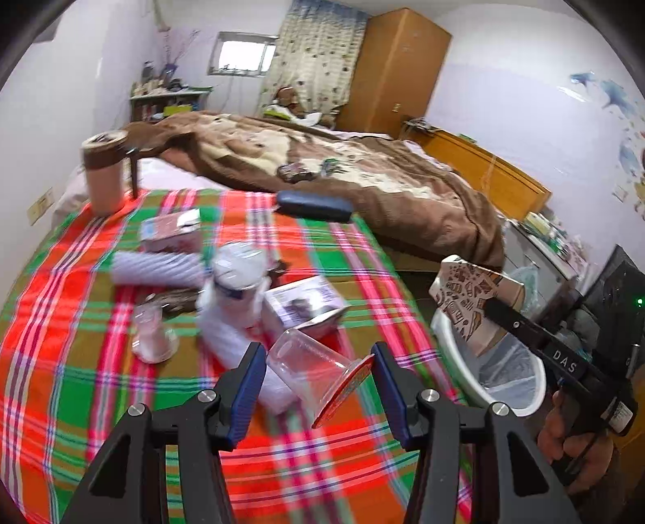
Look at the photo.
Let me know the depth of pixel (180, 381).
166 mm.
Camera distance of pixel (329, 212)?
447 mm.
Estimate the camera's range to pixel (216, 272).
187 mm.
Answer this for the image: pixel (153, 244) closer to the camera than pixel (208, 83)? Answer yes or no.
Yes.
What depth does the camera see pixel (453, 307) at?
202 mm.
